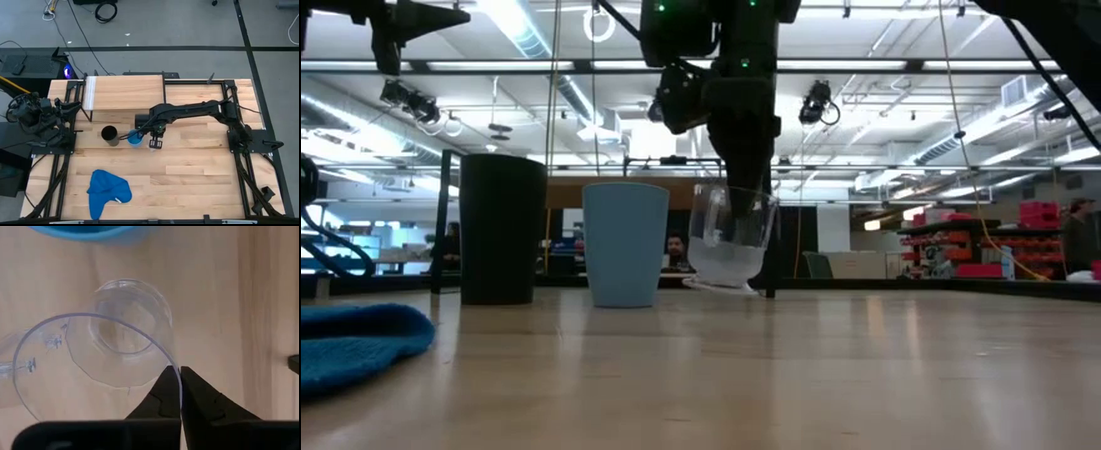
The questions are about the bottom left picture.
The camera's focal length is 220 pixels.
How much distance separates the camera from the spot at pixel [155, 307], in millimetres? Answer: 185
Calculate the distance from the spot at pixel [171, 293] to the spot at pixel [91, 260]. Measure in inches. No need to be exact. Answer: 3
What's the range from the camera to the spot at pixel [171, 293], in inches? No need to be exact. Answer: 7
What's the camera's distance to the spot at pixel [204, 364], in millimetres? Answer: 198
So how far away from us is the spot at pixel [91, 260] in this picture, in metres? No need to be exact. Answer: 0.18
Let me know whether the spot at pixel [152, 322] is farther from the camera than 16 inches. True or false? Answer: false
